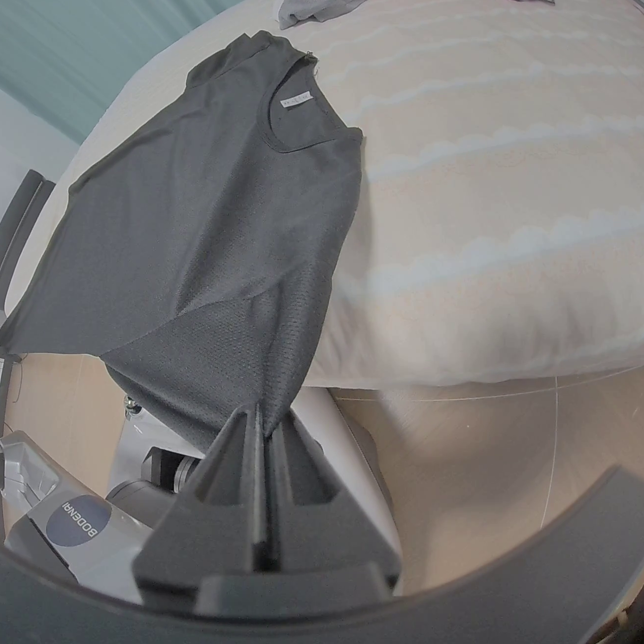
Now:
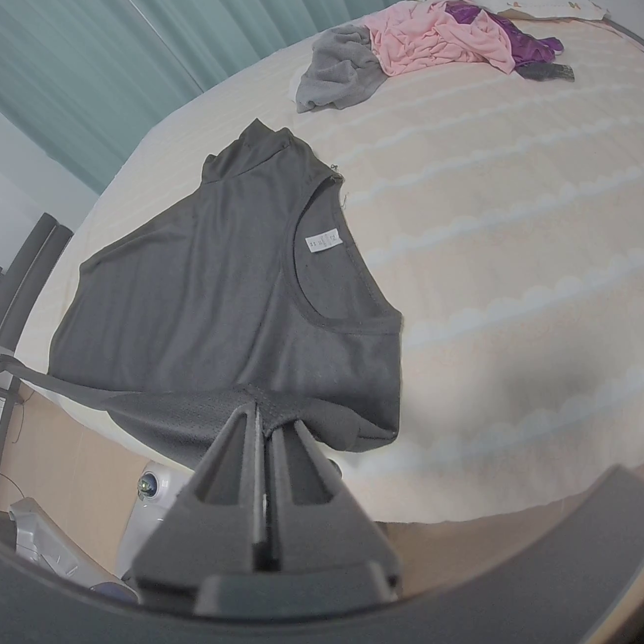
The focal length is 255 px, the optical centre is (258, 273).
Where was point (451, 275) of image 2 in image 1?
[418, 109]
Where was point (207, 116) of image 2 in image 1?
[193, 48]
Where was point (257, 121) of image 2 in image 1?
[242, 36]
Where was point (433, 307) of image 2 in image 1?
[402, 132]
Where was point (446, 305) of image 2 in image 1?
[415, 130]
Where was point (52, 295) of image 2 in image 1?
[40, 230]
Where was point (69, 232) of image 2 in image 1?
[53, 184]
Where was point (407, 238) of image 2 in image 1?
[376, 91]
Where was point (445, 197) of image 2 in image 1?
[412, 63]
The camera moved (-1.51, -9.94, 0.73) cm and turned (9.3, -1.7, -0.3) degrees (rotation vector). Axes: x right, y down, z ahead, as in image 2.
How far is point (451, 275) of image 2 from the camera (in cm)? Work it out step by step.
In image 1: (418, 109)
Lens distortion: too large to triangulate
Depth by eye ≈ 16.3 cm
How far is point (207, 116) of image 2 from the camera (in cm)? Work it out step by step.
In image 1: (193, 48)
Lens distortion: too large to triangulate
Depth by eye ≈ 79.6 cm
